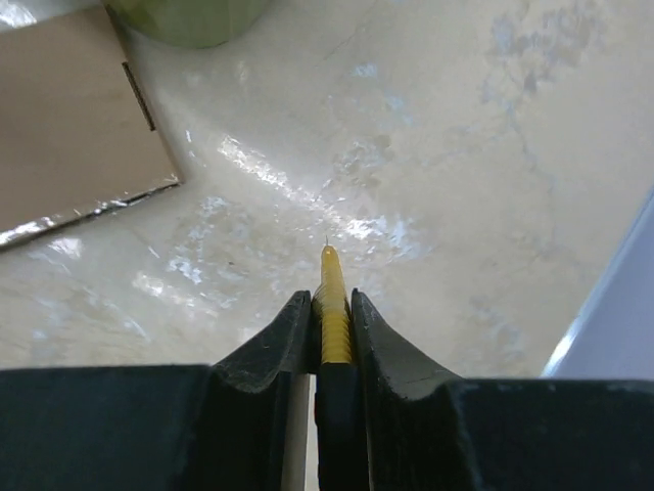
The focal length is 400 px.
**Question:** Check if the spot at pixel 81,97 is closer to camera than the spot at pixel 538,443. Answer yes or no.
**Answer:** No.

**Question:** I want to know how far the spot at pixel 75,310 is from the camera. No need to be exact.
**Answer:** The spot at pixel 75,310 sits 33 centimeters from the camera.

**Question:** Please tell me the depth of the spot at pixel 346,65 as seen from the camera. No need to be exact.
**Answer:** In this image, the depth of the spot at pixel 346,65 is roughly 34 centimeters.

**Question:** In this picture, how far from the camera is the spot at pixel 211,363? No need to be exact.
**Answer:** The estimated depth of the spot at pixel 211,363 from the camera is 35 centimeters.

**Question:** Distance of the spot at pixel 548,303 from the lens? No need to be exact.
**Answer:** The range from the camera to the spot at pixel 548,303 is 42 centimeters.

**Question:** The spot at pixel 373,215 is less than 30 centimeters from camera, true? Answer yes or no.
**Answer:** No.

